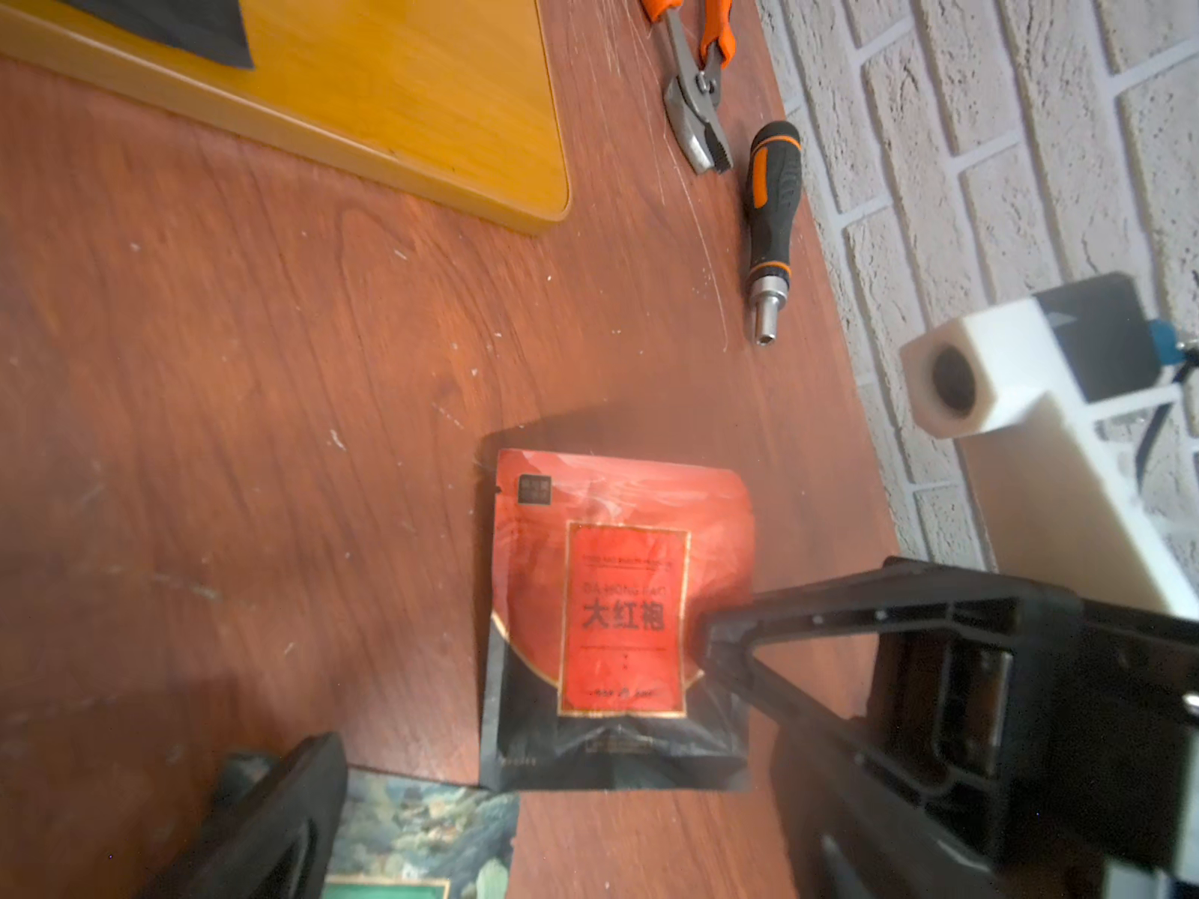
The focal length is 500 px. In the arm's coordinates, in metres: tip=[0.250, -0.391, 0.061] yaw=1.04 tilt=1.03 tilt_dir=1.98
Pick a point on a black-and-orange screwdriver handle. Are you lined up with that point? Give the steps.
Black-and-orange screwdriver handle: at (775, 160)
Going straight down, the gripper lands at: (432, 717)
Gap right in the image: about 0.201 m
Gap up in the image: about 0.285 m
Image right, in the arm's axes = (cos(yaw), sin(yaw)) = (cos(1.04), sin(1.04)) = (0.506, 0.862)
Image up, in the arm's axes = (-sin(yaw), cos(yaw)) = (-0.862, 0.506)
Move = gap right * image right + gap up * image up = 0.201 * (0.506, 0.862) + 0.285 * (-0.862, 0.506) = (-0.144, 0.317) m
New position = tip + move = (0.250, -0.391) + (-0.144, 0.317) = (0.106, -0.074) m
Distance to move = sqrt((-0.144)^2 + 0.317^2) = 0.348 m
Lined up (within 0.02 m)? 0.348 >= 0.02, so no
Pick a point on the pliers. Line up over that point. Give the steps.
Pliers: at (695, 88)
Going straight down, the gripper lands at: (432, 717)
Gap right in the image: about 0.137 m
Gap up in the image: about 0.302 m
Image right, in the arm's axes = (cos(yaw), sin(yaw)) = (cos(1.04), sin(1.04)) = (0.506, 0.862)
Image up, in the arm's axes = (-sin(yaw), cos(yaw)) = (-0.862, 0.506)
Move = gap right * image right + gap up * image up = 0.137 * (0.506, 0.862) + 0.302 * (-0.862, 0.506) = (-0.191, 0.271) m
New position = tip + move = (0.250, -0.391) + (-0.191, 0.271) = (0.059, -0.120) m
Distance to move = sqrt((-0.191)^2 + 0.271^2) = 0.332 m
Lined up before the move (within 0.02 m)? 0.332 >= 0.02, so no
